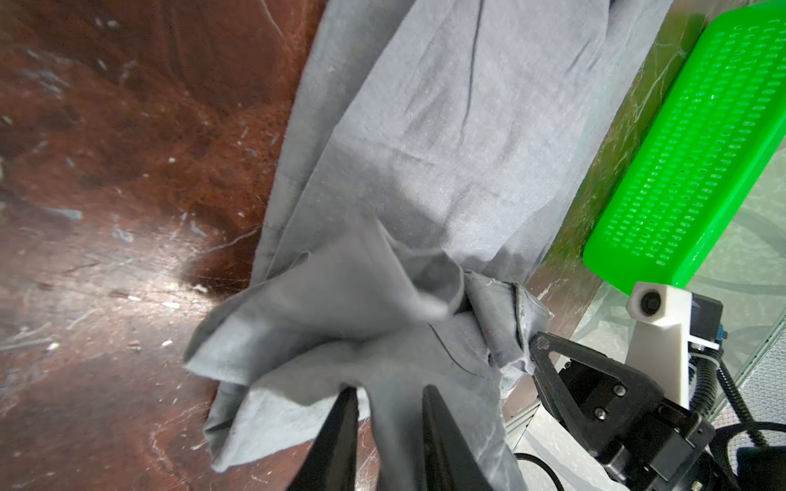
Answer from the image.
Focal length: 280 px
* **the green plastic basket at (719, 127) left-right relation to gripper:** right
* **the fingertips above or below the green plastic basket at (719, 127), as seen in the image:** below
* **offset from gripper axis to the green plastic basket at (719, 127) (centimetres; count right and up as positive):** (34.7, 6.2)
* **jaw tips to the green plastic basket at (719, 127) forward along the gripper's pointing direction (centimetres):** 24.4
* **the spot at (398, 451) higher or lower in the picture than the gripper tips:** lower
